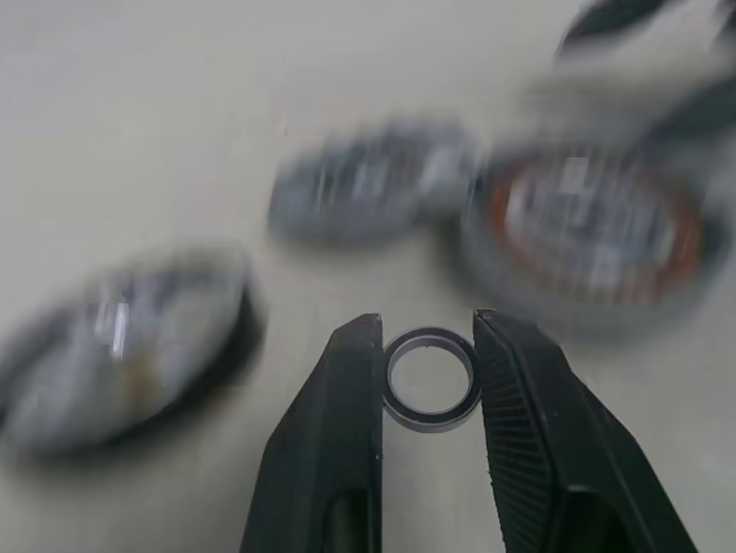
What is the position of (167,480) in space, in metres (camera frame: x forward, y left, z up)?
(0.143, 0.057, -0.058)

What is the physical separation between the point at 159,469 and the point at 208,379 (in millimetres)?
31

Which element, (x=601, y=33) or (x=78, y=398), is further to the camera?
(x=601, y=33)

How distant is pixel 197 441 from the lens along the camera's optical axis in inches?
5.95

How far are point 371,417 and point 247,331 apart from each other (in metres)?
0.12

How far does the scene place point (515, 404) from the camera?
0.233 ft

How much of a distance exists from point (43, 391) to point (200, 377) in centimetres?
5.1

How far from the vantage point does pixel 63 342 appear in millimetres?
175

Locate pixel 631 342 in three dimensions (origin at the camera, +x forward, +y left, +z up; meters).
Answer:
(0.169, -0.087, -0.022)

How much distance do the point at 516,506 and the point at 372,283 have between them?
127 millimetres

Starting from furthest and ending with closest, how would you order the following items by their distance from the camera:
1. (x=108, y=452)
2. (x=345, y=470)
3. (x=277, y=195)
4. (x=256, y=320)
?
(x=277, y=195) > (x=256, y=320) > (x=108, y=452) > (x=345, y=470)

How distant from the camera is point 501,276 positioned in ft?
0.59

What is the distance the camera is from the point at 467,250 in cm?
19.1

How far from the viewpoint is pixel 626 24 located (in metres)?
0.25

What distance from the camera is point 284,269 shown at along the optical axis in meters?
0.20

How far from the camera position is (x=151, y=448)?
15.0cm

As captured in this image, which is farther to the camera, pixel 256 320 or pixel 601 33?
pixel 601 33
